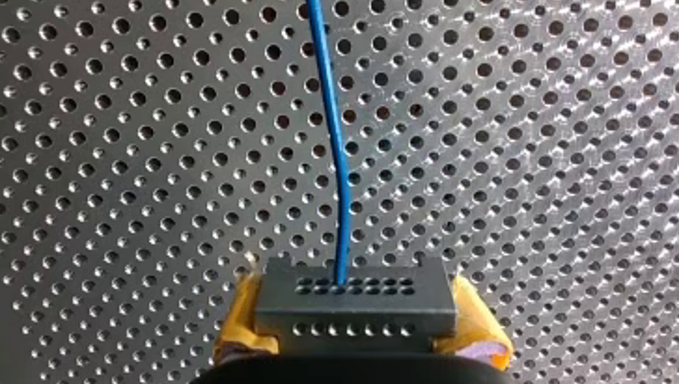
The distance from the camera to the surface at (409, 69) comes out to 32.7 centimetres.
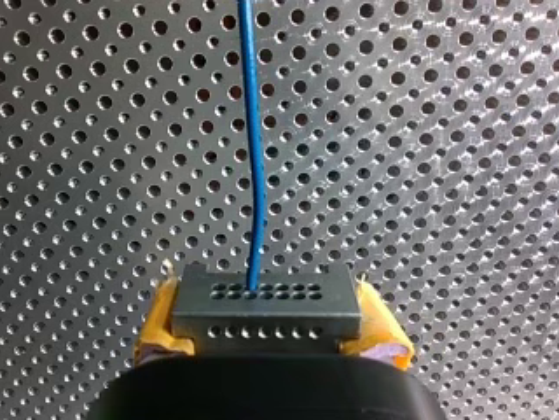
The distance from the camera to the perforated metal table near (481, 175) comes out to 36.1 centimetres.
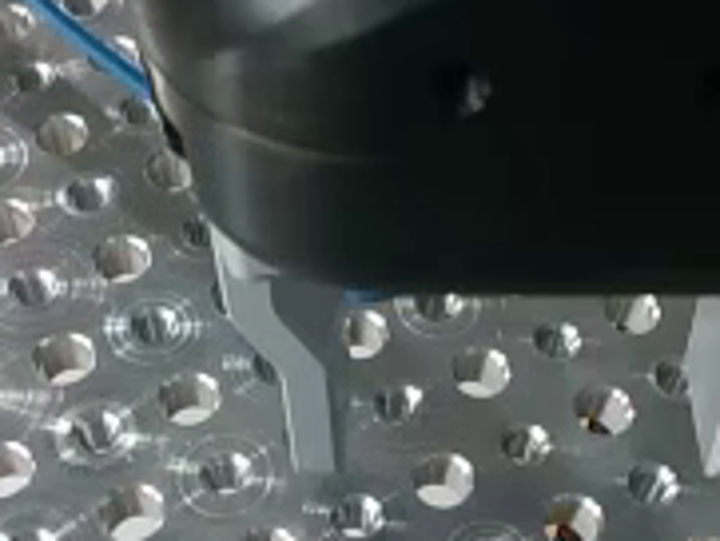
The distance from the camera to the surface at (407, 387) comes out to 18.6 centimetres.
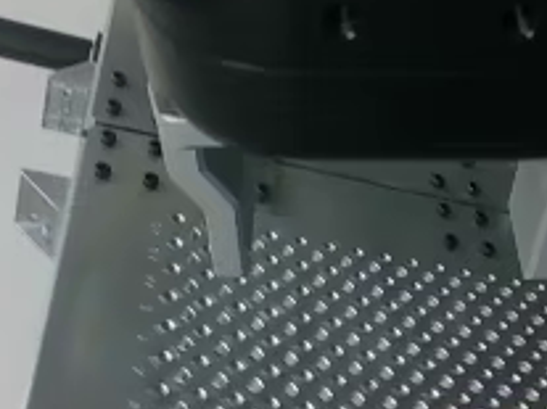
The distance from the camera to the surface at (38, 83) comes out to 60.8 centimetres.
